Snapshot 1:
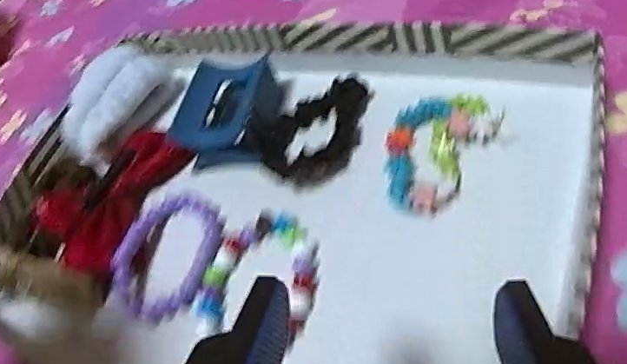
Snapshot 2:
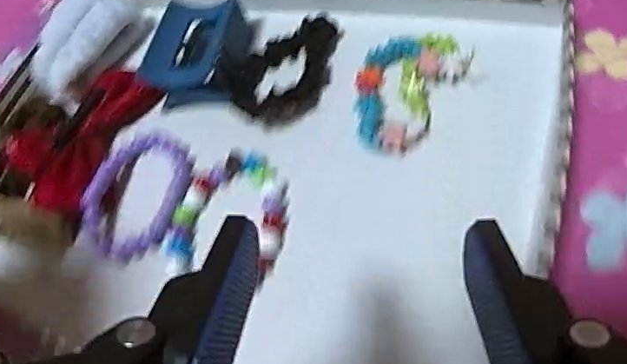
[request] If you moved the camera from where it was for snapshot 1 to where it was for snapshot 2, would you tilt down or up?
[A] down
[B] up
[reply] A
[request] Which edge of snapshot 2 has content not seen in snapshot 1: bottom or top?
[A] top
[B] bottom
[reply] B
